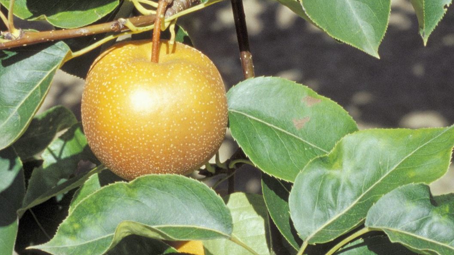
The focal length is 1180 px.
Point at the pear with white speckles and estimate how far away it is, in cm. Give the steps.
Position in the image: (153, 109)
Opposite edges: (81, 107), (226, 112)
Apparent size = sqrt((226 - 81)**2 + (112 - 107)**2) = 145 px
True size ~ 7.4 cm
Distance = focal length * true size / apparent size = 1180 * 7.4 / 145 = 60.2 cm
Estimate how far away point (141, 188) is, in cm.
59.2
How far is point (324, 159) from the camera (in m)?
0.613
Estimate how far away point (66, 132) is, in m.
0.751
